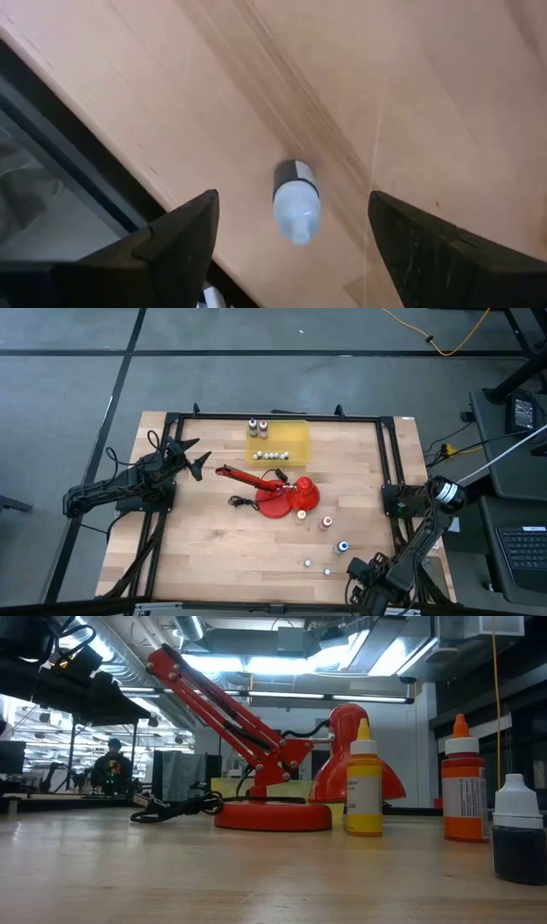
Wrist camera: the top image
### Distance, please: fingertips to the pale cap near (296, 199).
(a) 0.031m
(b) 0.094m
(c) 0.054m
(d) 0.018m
d

